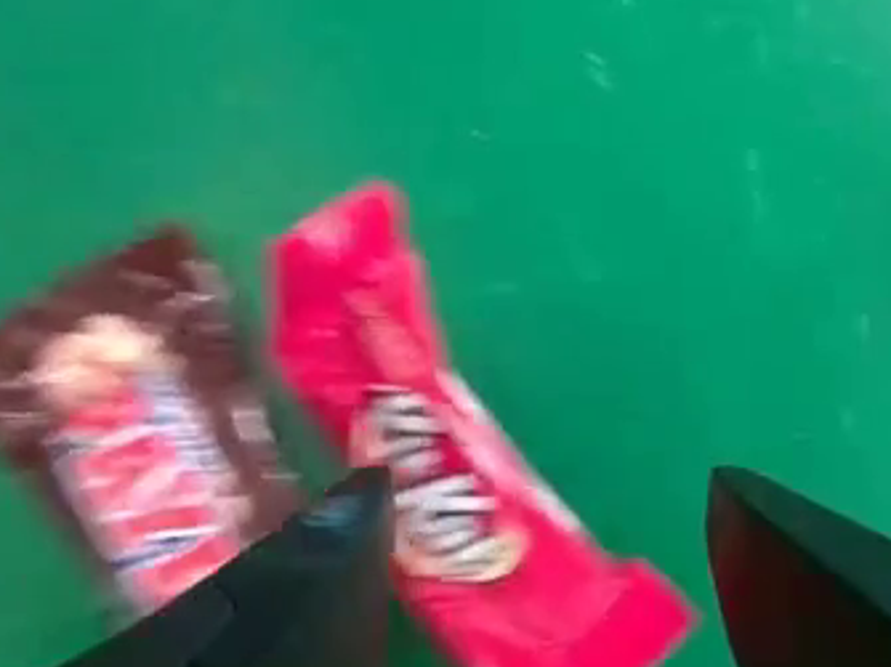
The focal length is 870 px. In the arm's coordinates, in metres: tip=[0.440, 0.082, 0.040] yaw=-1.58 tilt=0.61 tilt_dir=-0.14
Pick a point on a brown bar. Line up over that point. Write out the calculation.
Brown bar: pixel (150, 479)
Where the gripper would land: (547, 527)
Error right in the picture ≈ -0.057 m
Error up in the picture ≈ 0.005 m
Picture right, in the arm's axes = (cos(yaw), sin(yaw)) = (cos(-1.58), sin(-1.58)) = (-0.009, -1.000)
Picture up, in the arm's axes = (-sin(yaw), cos(yaw)) = (1.000, -0.009)
Move = error right * picture right + error up * picture up = -0.057 * (-0.009, -1.000) + 0.005 * (1.000, -0.009) = (0.006, 0.057) m
New position = tip + move = (0.440, 0.082) + (0.006, 0.057) = (0.446, 0.139) m
Length of the move = sqrt(0.006^2 + 0.057^2) = 0.057 m
Lined up already (within 0.02 m)? 0.057 >= 0.02, so no
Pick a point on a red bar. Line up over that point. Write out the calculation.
Red bar: pixel (456, 492)
Where the gripper would land: (547, 527)
Error right in the picture ≈ -0.014 m
Error up in the picture ≈ 0.004 m
Picture right, in the arm's axes = (cos(yaw), sin(yaw)) = (cos(-1.58), sin(-1.58)) = (-0.009, -1.000)
Picture up, in the arm's axes = (-sin(yaw), cos(yaw)) = (1.000, -0.009)
Move = error right * picture right + error up * picture up = -0.014 * (-0.009, -1.000) + 0.004 * (1.000, -0.009) = (0.004, 0.014) m
New position = tip + move = (0.440, 0.082) + (0.004, 0.014) = (0.444, 0.096) m
Length of the move = sqrt(0.004^2 + 0.014^2) = 0.015 m
Lined up already (within 0.02 m)? 0.015 < 0.02, so yes
